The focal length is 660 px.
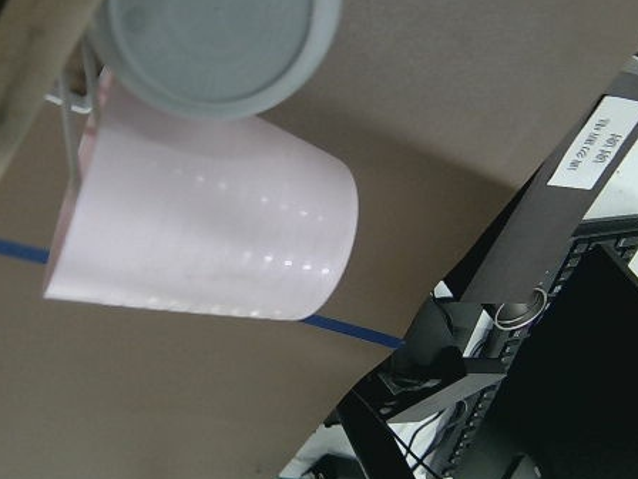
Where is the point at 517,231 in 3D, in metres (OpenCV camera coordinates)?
(0.164, -0.007, 0.546)

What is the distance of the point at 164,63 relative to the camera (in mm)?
146

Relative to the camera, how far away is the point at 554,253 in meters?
0.583

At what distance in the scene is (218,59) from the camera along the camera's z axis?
147 millimetres

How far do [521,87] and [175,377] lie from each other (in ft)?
0.977

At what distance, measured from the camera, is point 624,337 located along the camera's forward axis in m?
0.447

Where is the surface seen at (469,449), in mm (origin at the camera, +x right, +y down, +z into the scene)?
(140, 196, 619)

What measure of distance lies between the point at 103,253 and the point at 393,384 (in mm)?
535

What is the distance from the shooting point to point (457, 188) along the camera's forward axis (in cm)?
43.7

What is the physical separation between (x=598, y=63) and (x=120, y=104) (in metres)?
0.338

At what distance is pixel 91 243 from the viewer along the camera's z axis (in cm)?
16.6

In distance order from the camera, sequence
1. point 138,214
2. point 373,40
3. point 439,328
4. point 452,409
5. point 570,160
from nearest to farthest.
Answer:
point 138,214
point 373,40
point 570,160
point 439,328
point 452,409

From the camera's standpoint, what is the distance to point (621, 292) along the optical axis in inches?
17.82

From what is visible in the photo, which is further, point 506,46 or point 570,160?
point 570,160

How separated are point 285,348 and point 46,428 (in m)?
0.173

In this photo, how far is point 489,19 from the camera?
0.359 m

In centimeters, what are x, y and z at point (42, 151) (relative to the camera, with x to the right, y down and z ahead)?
(-13.5, -4.3, 31.8)

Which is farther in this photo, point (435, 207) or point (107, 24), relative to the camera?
point (435, 207)

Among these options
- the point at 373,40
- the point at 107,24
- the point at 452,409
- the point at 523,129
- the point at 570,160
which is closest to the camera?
the point at 107,24

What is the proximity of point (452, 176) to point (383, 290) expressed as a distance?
0.100 m

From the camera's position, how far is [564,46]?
0.389 meters

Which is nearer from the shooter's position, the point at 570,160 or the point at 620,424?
the point at 620,424

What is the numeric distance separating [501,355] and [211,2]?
684 mm
